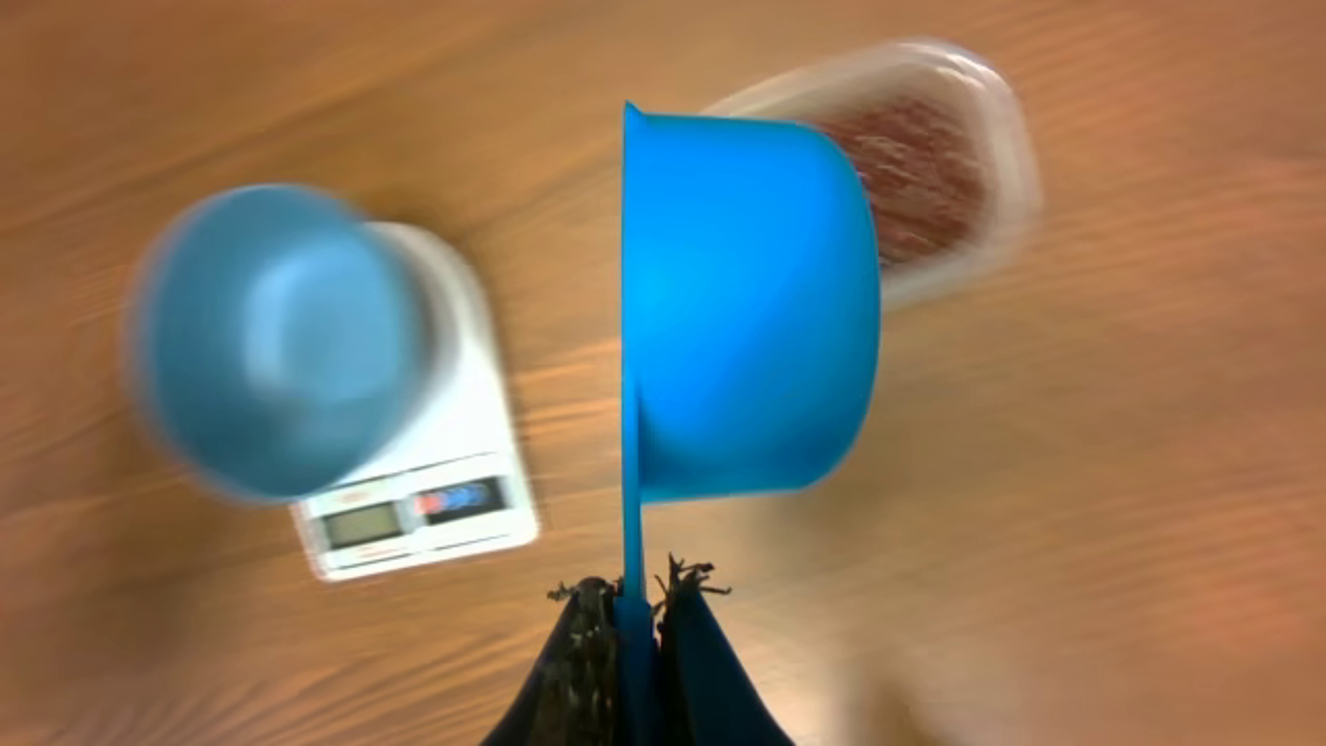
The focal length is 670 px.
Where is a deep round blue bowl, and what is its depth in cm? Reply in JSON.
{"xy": [278, 353], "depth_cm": 42.1}
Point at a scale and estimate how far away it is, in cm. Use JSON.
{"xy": [436, 504], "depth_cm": 42.6}
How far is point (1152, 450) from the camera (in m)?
0.370
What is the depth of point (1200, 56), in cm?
36.1
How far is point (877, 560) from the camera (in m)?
0.397
